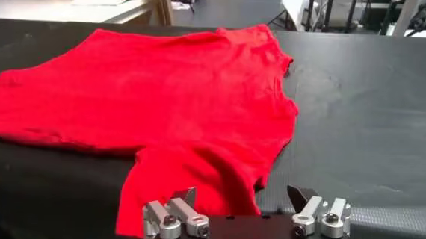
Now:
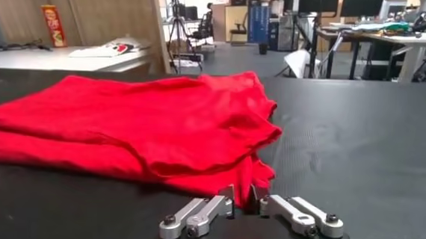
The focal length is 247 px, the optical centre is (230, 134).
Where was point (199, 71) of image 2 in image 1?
[191, 15]
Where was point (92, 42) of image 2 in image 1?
out of view
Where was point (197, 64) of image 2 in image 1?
[189, 7]
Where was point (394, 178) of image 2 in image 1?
[379, 117]
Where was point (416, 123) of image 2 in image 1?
[402, 75]
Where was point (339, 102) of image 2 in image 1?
[341, 56]
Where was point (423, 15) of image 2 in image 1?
out of view
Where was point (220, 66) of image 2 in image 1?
[214, 10]
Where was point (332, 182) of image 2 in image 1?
[336, 120]
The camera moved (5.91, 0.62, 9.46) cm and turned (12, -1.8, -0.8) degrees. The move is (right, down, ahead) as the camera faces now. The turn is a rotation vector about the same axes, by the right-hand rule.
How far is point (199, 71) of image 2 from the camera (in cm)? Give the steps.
Same point in image 1: (191, 15)
Lens distortion: small
Corrected for the turn = (191, 15) rotated by (-12, 1.8, 0.8) degrees = (203, 74)
Parallax in x = 203 − 199 = 4 px, too small to triangulate
Depth ≈ 435.5 cm
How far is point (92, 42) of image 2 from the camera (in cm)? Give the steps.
Same point in image 1: out of view, so can't triangulate
Depth ≈ 150.7 cm
